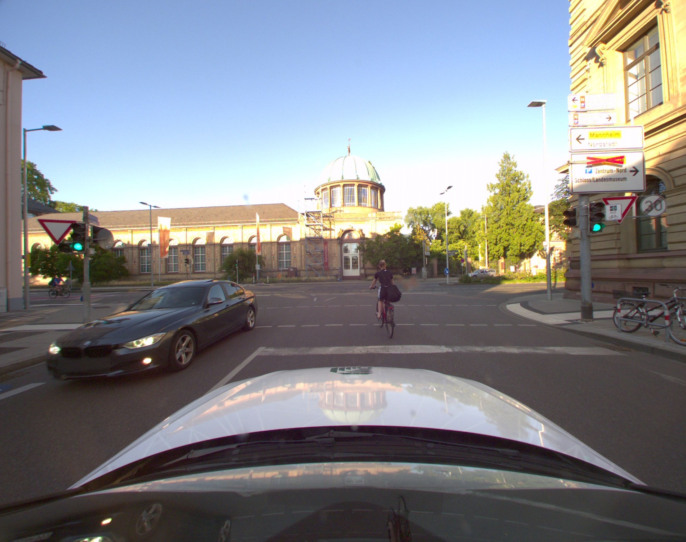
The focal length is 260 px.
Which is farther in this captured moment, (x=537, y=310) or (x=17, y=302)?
(x=17, y=302)

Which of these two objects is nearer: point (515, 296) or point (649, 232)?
point (649, 232)

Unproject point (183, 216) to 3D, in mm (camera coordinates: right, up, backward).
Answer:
(-30187, 9540, -47168)

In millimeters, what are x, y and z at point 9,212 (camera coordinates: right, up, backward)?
(-15057, 2492, -11431)

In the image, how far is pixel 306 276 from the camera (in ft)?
127

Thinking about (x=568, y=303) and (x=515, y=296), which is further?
(x=515, y=296)

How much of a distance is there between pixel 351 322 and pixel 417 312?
9.63 feet

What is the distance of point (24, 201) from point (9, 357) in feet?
39.3

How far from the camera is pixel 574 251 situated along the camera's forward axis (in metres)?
11.0

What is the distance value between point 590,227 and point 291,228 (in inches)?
1474

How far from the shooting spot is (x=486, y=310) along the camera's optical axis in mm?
9801

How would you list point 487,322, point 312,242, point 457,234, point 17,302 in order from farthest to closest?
point 457,234
point 312,242
point 17,302
point 487,322

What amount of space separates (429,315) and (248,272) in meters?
34.6

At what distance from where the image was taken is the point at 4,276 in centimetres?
1122

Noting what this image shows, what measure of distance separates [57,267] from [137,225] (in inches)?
474

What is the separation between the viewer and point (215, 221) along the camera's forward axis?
43052 millimetres

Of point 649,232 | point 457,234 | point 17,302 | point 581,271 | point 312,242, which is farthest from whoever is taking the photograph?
point 457,234

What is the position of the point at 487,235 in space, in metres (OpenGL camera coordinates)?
(22.38, 5.34, -41.08)

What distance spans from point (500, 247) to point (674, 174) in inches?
1397

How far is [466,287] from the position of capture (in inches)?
793

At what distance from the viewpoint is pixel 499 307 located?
10741 mm

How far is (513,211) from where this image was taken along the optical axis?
39.5m

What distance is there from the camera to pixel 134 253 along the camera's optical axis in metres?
44.1
